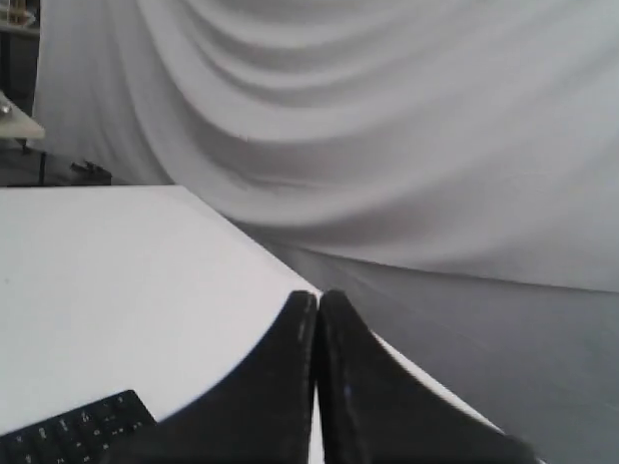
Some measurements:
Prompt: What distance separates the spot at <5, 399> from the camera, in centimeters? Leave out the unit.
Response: 51.1

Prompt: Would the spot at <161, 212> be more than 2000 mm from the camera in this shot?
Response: No

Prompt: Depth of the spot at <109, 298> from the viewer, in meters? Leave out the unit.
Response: 0.709

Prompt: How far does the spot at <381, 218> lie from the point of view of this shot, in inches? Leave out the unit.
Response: 49.5

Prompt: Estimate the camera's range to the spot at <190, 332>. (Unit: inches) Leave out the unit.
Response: 27.1

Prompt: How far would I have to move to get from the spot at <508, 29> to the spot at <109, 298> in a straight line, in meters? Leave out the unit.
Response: 0.900

